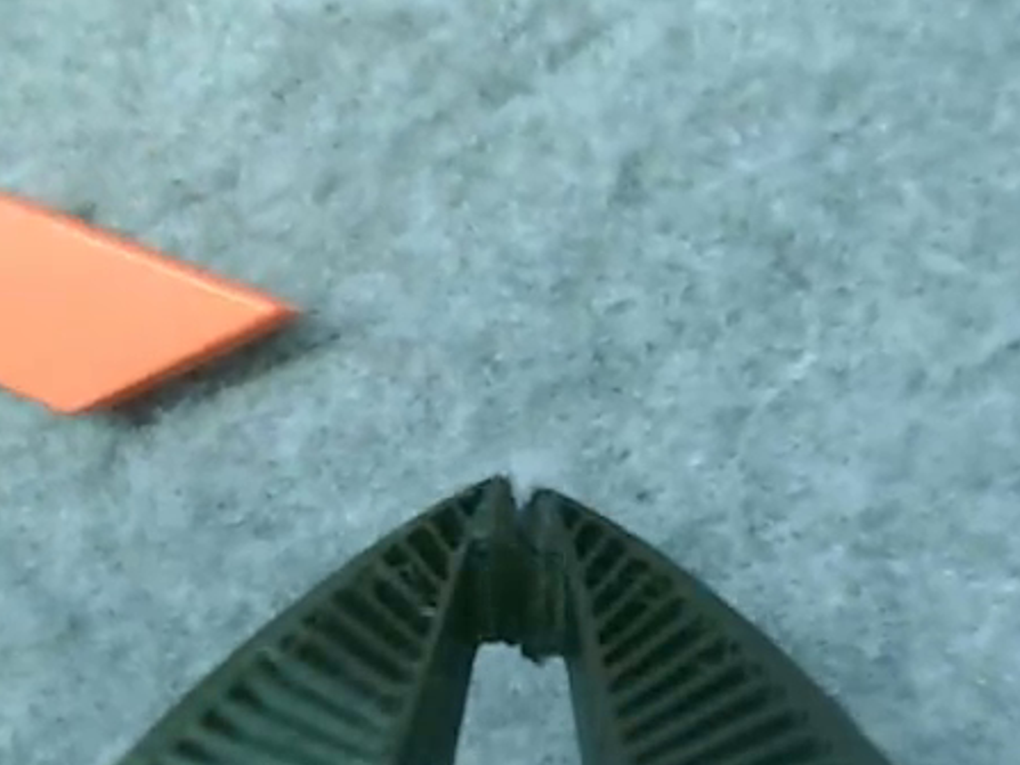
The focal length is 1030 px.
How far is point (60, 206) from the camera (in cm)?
15.4
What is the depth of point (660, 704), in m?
0.09
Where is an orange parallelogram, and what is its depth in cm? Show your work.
Location: (51, 295)
Edge pixels: (23, 396), (91, 224)
Size in pixels = √((91 - 23)² + (396 - 224)²) = 185 px
Actual size ≈ 2.6 cm
Distance from the camera = focal length · actual size / size in pixels = 1030 · 2.6 / 185 = 14.5 cm
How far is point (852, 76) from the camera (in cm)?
13.8
